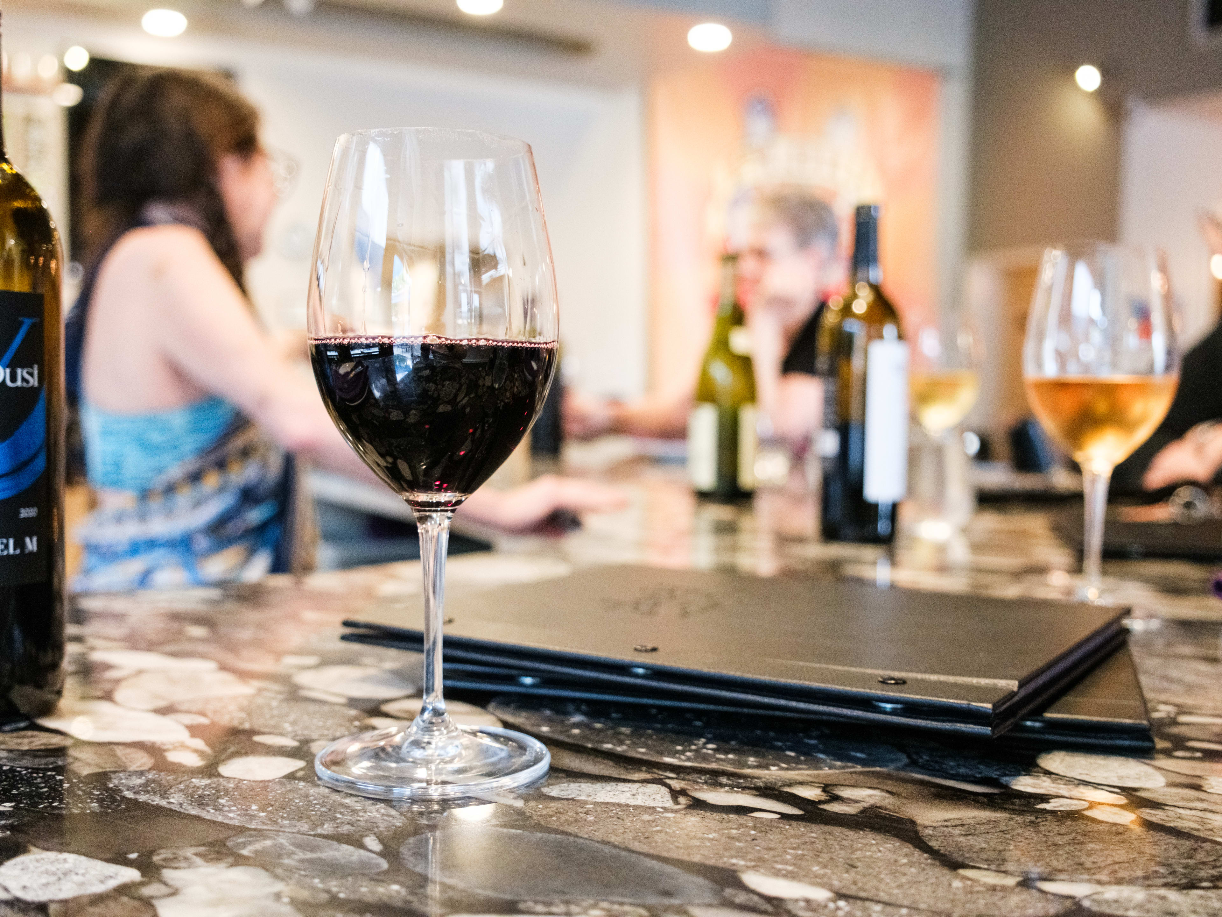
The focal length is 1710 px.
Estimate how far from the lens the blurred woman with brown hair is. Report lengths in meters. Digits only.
1.82
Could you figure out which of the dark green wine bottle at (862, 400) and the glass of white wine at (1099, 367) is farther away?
dark green wine bottle
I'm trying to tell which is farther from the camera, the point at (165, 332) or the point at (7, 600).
point at (165, 332)
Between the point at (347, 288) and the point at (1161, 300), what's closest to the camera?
point at (347, 288)
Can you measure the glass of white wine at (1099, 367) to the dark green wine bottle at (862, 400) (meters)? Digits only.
0.30
